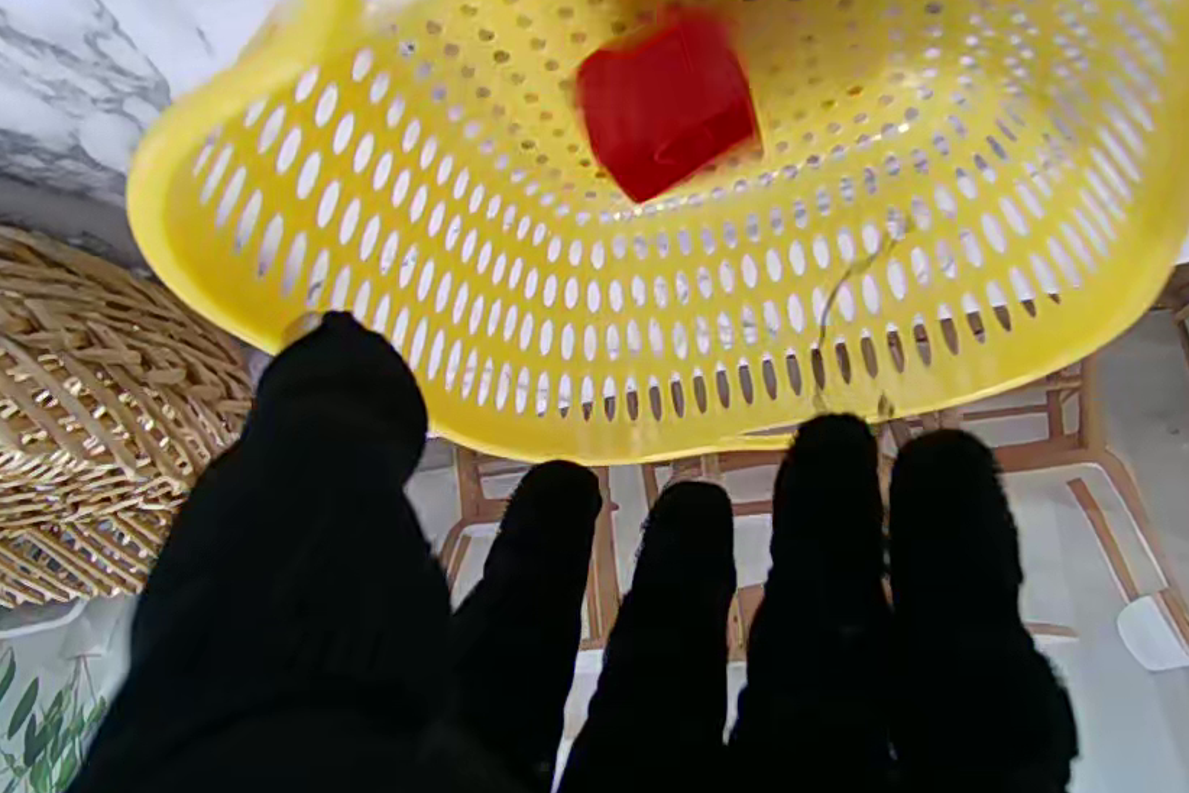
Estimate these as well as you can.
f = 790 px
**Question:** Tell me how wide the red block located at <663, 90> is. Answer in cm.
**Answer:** It measures about 3.5 centimetres.

